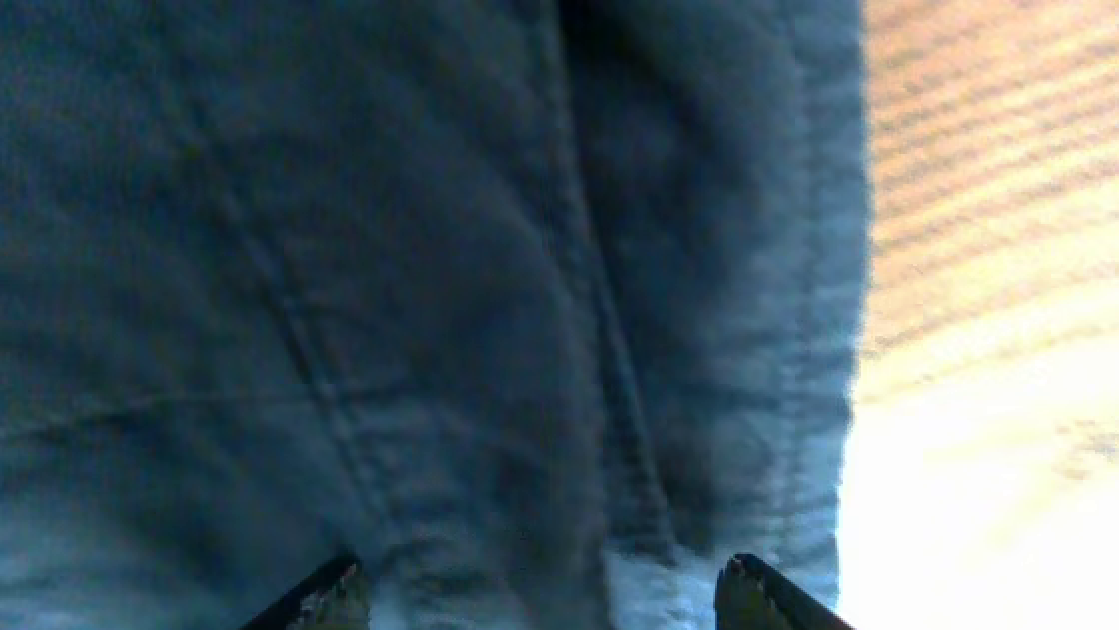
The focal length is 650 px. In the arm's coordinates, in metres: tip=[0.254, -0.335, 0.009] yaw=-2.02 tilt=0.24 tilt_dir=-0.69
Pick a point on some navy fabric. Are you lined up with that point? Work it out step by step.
Navy fabric: at (382, 273)
Where the gripper would land: (535, 562)
Offset right in the picture ≈ -0.021 m
Offset up in the picture ≈ 0.045 m
Picture right, in the arm's axes = (cos(yaw), sin(yaw)) = (cos(-2.02), sin(-2.02)) = (-0.434, -0.901)
Picture up, in the arm's axes = (-sin(yaw), cos(yaw)) = (0.901, -0.434)
Move = offset right · picture right + offset up · picture up = -0.021 · (-0.434, -0.901) + 0.045 · (0.901, -0.434) = (0.050, -0.001) m
Goal = tip + move = (0.254, -0.335) + (0.050, -0.001) = (0.304, -0.336) m
Distance to move = √(0.050² + (-0.001)²) = 0.050 m
Lined up (within 0.02 m)? 0.050 ≥ 0.02, so no
